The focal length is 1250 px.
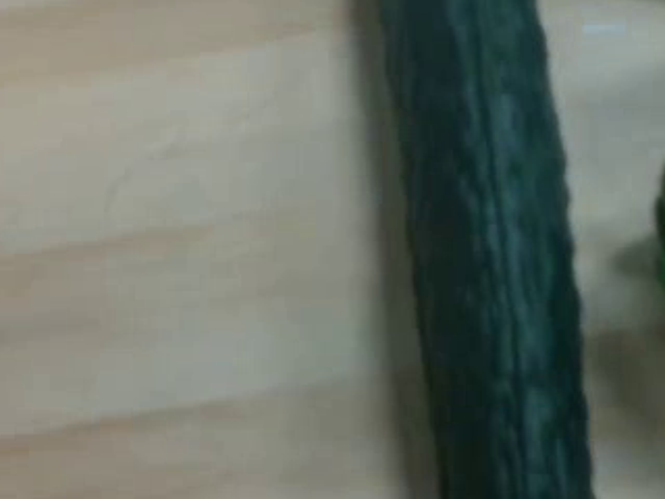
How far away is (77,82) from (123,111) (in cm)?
1.5

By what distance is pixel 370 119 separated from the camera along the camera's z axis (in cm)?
32.7

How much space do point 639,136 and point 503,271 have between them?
0.242 feet

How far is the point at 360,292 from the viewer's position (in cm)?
31.4

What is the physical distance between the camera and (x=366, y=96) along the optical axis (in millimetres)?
330

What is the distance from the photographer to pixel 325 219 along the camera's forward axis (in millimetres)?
320

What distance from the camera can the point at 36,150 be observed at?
33.4cm

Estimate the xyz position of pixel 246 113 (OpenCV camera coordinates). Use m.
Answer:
(-0.022, -0.035, 0.332)

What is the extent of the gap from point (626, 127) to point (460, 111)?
61 millimetres

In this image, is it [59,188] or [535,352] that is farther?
[59,188]

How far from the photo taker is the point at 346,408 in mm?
305

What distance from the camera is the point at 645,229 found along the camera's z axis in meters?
0.312

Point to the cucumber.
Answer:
(491, 321)

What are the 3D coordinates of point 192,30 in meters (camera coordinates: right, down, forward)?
(-0.037, -0.058, 0.340)

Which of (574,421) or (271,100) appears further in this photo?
(271,100)

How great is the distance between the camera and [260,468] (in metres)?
0.302
